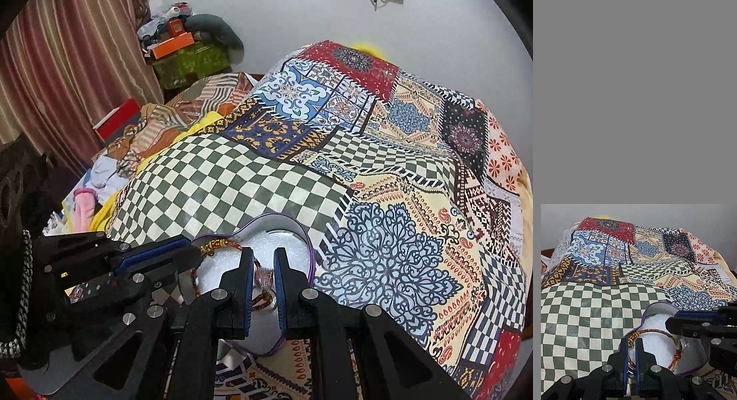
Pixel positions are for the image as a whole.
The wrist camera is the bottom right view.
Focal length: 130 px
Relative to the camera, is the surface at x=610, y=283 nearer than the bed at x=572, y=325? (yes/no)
No.
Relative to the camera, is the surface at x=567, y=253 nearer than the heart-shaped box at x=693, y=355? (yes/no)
No.
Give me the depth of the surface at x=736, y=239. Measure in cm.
136.4
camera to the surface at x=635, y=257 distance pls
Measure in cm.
44.5
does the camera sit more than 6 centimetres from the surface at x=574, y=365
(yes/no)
Yes.
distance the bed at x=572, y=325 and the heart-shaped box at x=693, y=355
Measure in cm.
15.1
